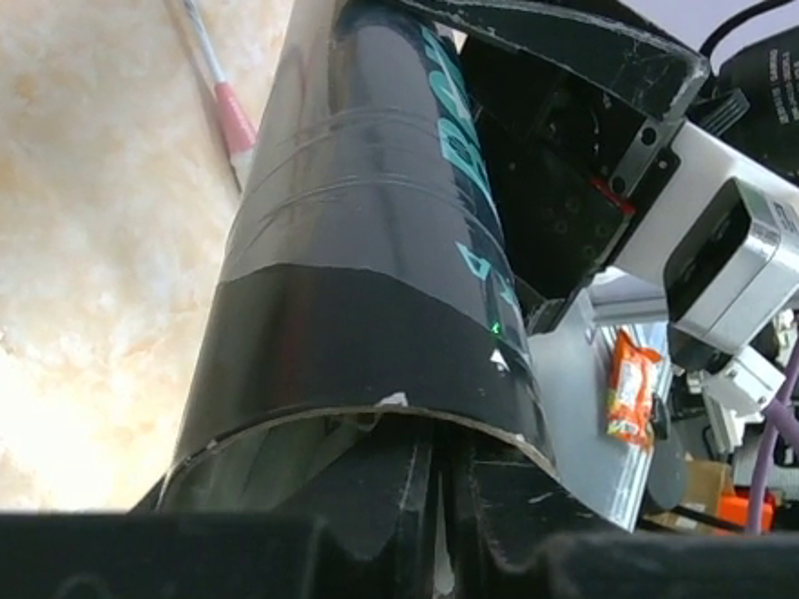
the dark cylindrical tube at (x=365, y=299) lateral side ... left
